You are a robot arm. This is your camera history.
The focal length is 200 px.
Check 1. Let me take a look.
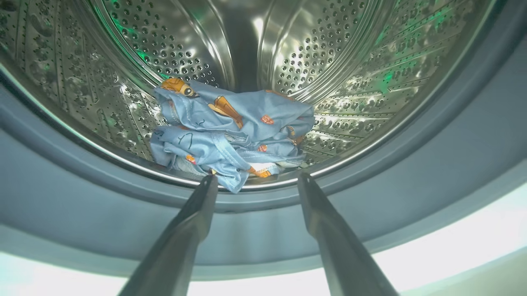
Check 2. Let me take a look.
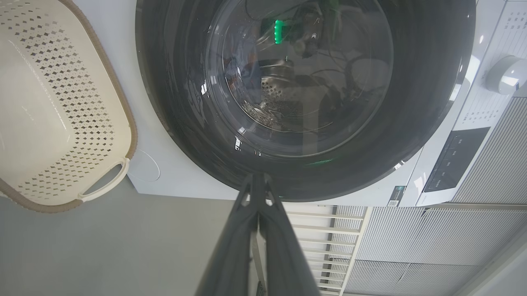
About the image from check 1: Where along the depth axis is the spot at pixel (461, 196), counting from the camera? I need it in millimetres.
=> The camera is 118 millimetres from the spot at pixel (461, 196).
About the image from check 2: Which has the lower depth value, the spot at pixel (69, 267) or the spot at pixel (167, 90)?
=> I'd say the spot at pixel (167, 90).
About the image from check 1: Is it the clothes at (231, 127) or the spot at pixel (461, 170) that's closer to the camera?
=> The spot at pixel (461, 170), it seems.
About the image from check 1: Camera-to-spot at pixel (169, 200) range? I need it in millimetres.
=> It's roughly 162 millimetres from the lens.
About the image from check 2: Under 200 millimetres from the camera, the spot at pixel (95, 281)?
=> No.
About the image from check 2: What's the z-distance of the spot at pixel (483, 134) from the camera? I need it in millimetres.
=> It's 327 millimetres away.
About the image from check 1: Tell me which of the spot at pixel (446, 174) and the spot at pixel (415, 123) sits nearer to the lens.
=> It's the spot at pixel (446, 174).
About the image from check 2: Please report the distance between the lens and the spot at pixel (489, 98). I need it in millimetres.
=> The spot at pixel (489, 98) sits about 290 millimetres away.
